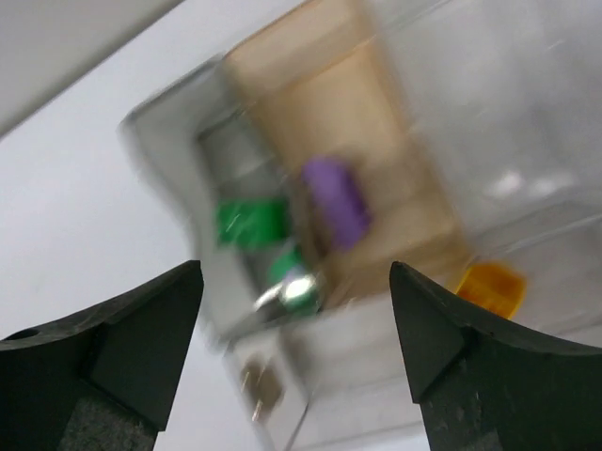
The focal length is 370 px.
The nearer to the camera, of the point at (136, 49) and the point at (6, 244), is the point at (136, 49).
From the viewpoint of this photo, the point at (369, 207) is 10.3 inches away.
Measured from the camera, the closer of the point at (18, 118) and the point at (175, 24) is the point at (175, 24).
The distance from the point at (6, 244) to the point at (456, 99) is 18.1 inches.
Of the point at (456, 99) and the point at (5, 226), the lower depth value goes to the point at (456, 99).
